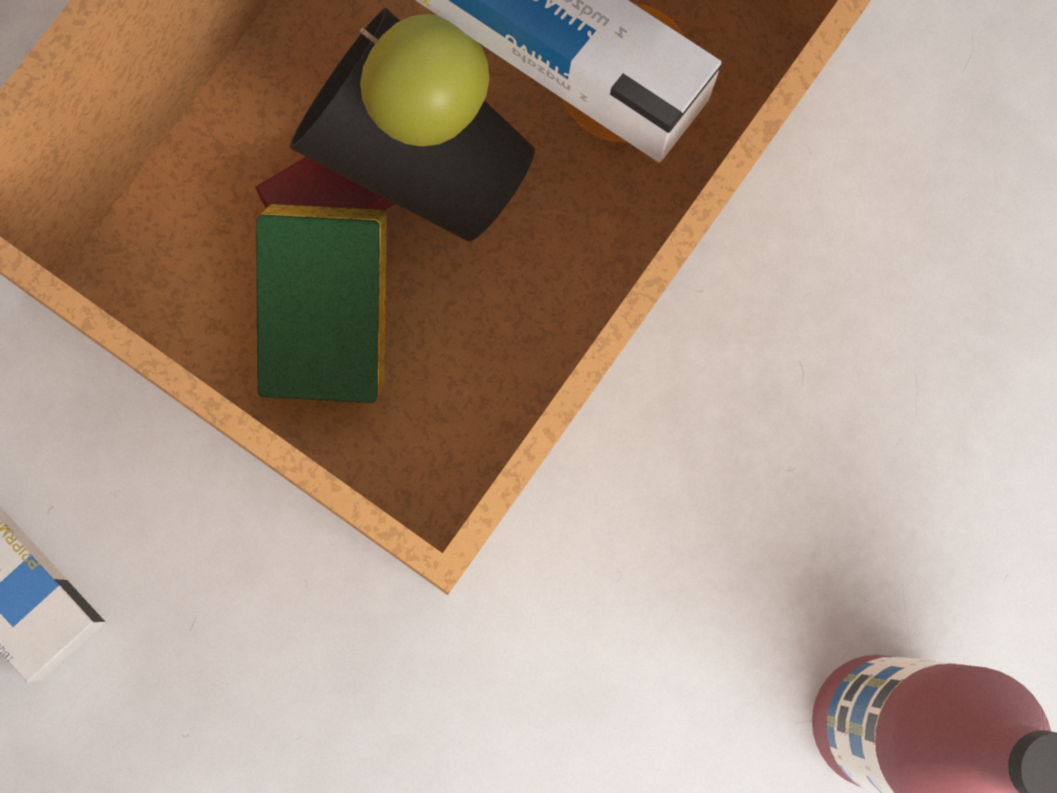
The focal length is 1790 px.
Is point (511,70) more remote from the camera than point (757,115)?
Yes
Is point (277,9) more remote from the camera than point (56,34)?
Yes
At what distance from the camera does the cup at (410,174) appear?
0.942 m
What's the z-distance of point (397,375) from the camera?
1.028 m
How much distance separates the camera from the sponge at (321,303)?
0.975 m
